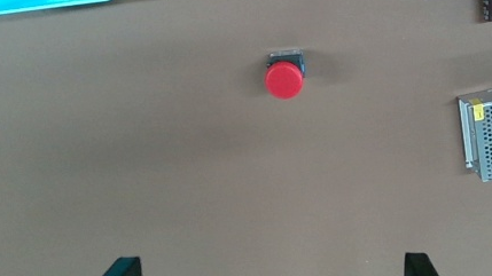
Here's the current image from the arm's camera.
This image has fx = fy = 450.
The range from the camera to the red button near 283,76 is 44.5 centimeters.
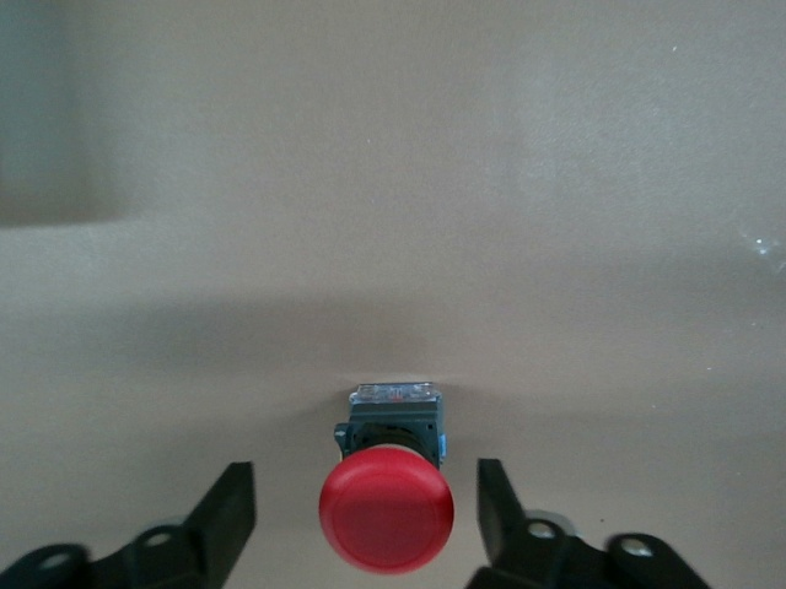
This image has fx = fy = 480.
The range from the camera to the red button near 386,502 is 13.3 centimeters.
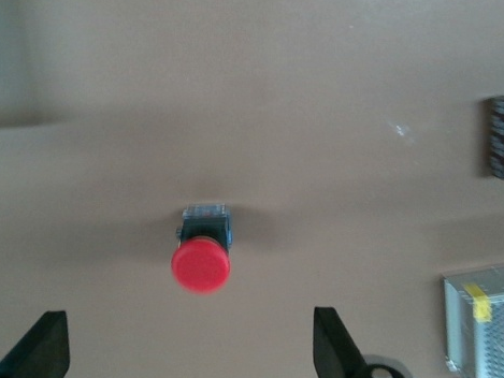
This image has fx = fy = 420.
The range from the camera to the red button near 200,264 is 27.0 centimeters.
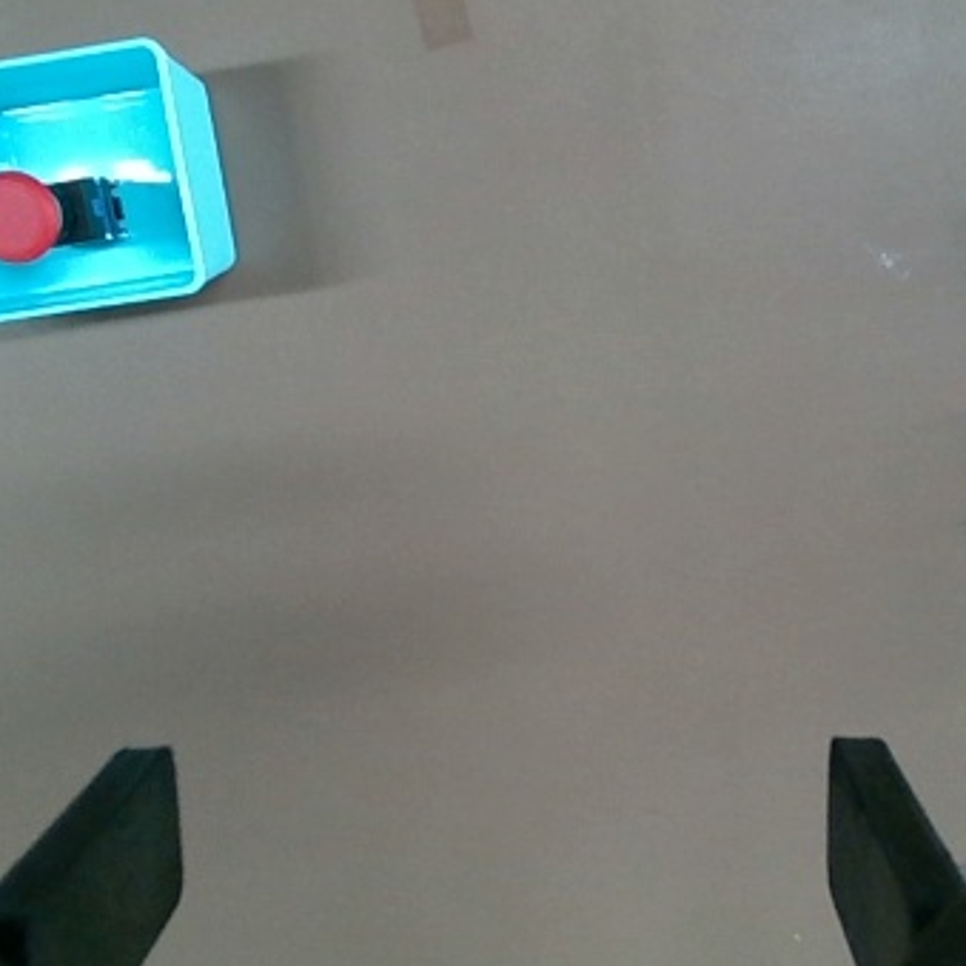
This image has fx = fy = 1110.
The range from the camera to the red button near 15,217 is 45.9 centimeters.
